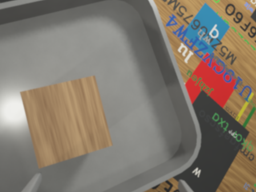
How far do I need to slide sideways to line up with the cube @ (65, 120)? Left by 3.1 centimeters.
Along the tool's up/down axis, how far is the cube @ (65, 120) from the gripper's pointing line? Up by 3.9 centimeters.
What's the remaining forward stroke to the cube @ (65, 120)? 1.2 centimeters.
